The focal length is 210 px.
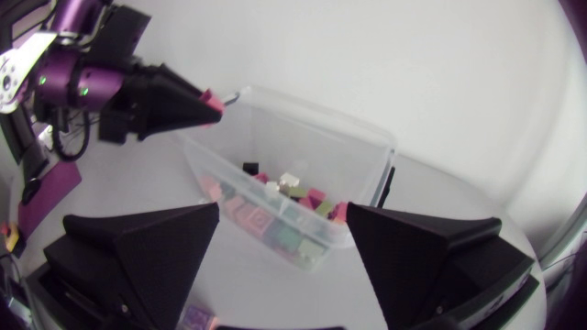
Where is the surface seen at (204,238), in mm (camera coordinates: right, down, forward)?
(-36, 38, 83)

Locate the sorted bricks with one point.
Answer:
(274, 218)

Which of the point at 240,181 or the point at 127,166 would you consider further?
the point at 127,166

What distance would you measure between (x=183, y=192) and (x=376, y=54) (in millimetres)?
537

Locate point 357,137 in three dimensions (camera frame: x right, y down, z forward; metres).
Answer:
(0.107, -0.026, 0.297)

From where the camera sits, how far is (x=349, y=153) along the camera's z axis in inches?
12.36

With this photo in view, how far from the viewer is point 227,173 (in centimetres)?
20.4

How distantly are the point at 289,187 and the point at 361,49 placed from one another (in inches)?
14.58

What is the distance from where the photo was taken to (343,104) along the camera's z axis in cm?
54.9

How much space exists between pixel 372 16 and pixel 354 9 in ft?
0.154

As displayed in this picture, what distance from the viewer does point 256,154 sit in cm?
43.3

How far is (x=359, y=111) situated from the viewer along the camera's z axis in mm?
534

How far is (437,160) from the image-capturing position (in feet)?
1.584

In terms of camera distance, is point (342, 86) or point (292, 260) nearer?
point (292, 260)

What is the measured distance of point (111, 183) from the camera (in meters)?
0.383

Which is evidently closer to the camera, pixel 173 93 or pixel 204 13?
pixel 173 93

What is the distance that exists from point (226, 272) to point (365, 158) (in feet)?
0.906

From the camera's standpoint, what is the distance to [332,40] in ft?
1.519
